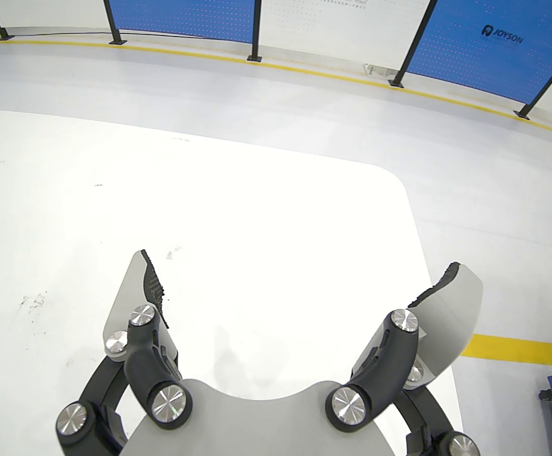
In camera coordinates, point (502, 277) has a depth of 46.6 in.
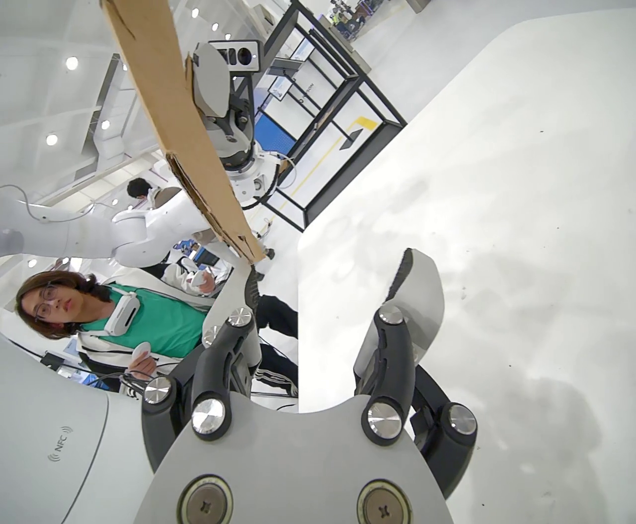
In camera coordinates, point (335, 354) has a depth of 12.2 in.
